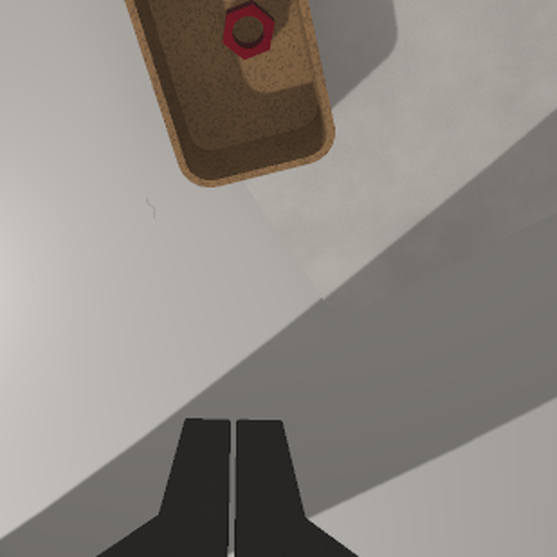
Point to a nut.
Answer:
(255, 45)

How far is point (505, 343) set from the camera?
390 millimetres

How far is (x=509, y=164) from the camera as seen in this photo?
332 millimetres

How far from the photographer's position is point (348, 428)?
0.415 meters

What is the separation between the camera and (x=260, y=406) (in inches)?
15.85

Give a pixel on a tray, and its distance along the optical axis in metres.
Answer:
(190, 56), 0.293 metres

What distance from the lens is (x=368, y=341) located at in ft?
1.259

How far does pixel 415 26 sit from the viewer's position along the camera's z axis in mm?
296

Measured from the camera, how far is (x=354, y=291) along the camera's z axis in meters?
0.363

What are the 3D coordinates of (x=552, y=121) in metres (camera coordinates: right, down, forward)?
(0.121, -0.069, 0.323)

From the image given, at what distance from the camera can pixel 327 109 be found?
0.901 feet

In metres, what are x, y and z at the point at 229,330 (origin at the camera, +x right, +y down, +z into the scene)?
(-0.025, 0.027, 0.375)
